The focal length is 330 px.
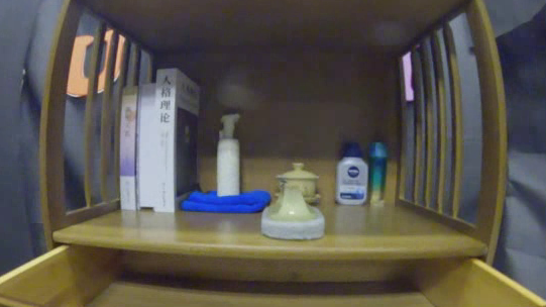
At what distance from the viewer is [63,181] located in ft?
1.179

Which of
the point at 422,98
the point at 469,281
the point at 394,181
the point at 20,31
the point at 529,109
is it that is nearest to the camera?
the point at 469,281

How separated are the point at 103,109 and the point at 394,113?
55.4 centimetres

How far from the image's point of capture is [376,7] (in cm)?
43.3

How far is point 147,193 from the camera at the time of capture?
1.676ft

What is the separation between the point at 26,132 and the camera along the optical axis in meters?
0.978

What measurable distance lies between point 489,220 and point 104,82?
23.49 inches

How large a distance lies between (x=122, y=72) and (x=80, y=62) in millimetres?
741

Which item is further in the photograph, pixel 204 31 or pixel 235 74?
pixel 235 74

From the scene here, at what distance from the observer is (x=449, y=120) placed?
1.448 ft

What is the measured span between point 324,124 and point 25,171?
1093 millimetres

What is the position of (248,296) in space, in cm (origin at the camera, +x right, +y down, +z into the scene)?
(-3.3, 22.3, 40.5)

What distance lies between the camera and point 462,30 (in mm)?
871

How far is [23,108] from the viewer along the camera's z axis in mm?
980

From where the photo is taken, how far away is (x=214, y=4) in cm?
45.4

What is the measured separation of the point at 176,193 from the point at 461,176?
0.441m

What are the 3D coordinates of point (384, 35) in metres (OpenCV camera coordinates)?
(0.199, -0.252, 0.531)

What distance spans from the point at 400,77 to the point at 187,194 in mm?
501

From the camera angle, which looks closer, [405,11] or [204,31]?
[405,11]

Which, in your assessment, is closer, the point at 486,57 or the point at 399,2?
the point at 486,57

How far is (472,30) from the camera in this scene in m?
0.339

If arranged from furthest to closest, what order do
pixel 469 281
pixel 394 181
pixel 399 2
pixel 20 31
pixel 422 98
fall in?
1. pixel 20 31
2. pixel 394 181
3. pixel 422 98
4. pixel 399 2
5. pixel 469 281

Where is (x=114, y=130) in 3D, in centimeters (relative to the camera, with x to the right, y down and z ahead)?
(-27.5, -5.5, 52.2)
